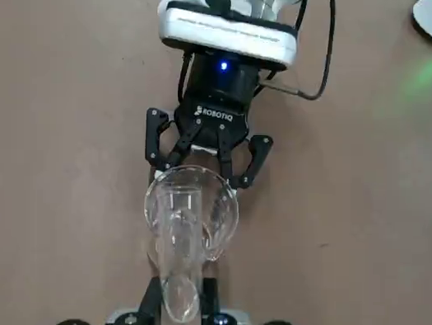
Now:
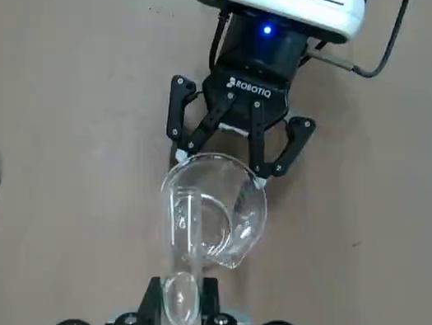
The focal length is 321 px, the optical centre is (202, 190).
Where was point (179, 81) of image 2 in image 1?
[153, 112]
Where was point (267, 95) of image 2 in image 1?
[230, 119]
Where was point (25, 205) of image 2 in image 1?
[17, 233]
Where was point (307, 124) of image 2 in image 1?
[265, 140]
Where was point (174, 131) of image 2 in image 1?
[152, 155]
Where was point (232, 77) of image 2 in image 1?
[199, 106]
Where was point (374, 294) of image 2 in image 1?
[344, 287]
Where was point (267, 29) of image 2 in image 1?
[224, 64]
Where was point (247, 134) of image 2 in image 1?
[215, 152]
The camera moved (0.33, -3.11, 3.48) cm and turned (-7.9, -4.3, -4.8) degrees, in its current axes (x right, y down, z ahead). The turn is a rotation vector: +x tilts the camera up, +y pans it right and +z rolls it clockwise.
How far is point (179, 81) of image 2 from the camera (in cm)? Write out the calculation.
In image 1: (153, 112)
Lens distortion: small
With the camera's turn undone = (153, 112) rotated by (7.9, 4.3, 4.8) degrees = (185, 61)
Parallax in y = 61 − 81 = -20 px
Pixels from centre = 61 − 190 = -129 px
Depth = (focal length × move down − pixels from centre × move ahead) ÷ parallax = (321 × (-3.11) − (-129) × 3.48) ÷ (-20) = (-998.31 − (-448.92)) ÷ (-20) = -549.39 ÷ (-20) = 27.5 cm
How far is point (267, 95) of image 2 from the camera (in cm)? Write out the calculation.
In image 1: (230, 119)
Lens distortion: small
With the camera's turn undone = (230, 119) rotated by (7.9, 4.3, 4.8) degrees = (264, 74)
Parallax in y = 74 − 95 = -21 px
Pixels from centre = 74 − 190 = -116 px
Depth = (focal length × move down − pixels from centre × move ahead) ÷ parallax = (321 × (-3.11) − (-116) × 3.48) ÷ (-21) = (-998.31 − (-403.68)) ÷ (-21) = -594.63 ÷ (-21) = 28.3 cm
